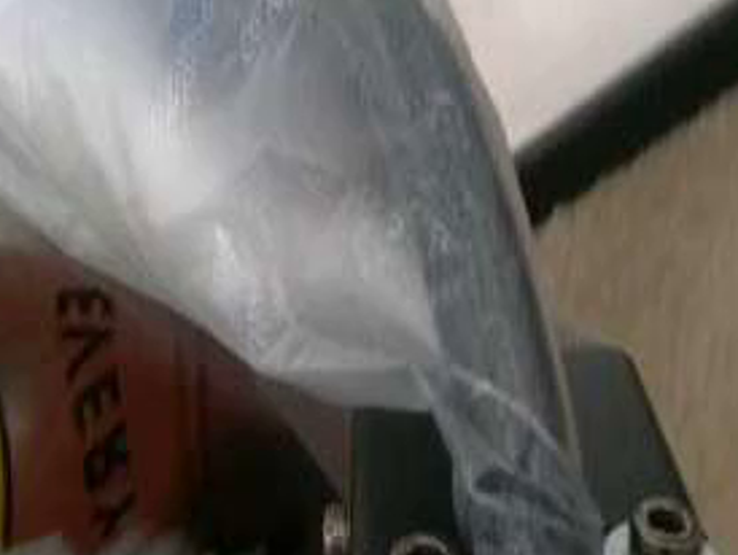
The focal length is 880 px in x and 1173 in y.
**Tell me the distance between the spot at pixel column 346, row 206 and the spot at pixel column 408, row 427. Measure in cm. Roughly is fine.**
2 cm

**What depth does the camera see the spot at pixel column 408, row 427 at (cm)? Roughly is fine.**
10 cm

**What's the camera depth reading for the spot at pixel column 346, row 206 (cm)? Roughly is fine.**
10 cm

**Depth to the spot at pixel column 588, row 87, please. Measure in cm. Roughly is fine.**
55 cm

**Pick the nearer of the spot at pixel column 270, row 208 and the spot at pixel column 736, row 179.**
The spot at pixel column 270, row 208

**How far off is the spot at pixel column 362, row 68 from whoever took this picture (cm)? Roughly is fine.**
10 cm

